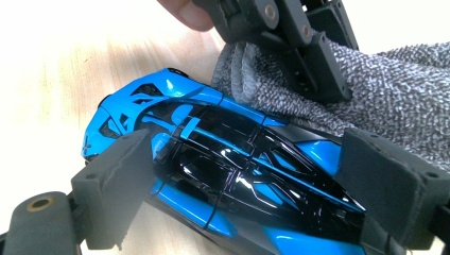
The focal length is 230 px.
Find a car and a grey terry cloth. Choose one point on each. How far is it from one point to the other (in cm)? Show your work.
Car: at (245, 185), depth ≈ 8.8 cm
Grey terry cloth: at (397, 79), depth ≈ 10.3 cm
Gap in the image plane ≈ 8.2 cm
Depth gap = 10.3 − 8.8 = 1.5 cm
Distance = √(gap in the image plane² + depth gap²) = √(8.2² + 1.5²) = 8.3 cm
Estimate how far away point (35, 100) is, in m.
0.15
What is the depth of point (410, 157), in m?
0.06
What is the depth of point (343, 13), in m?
0.11
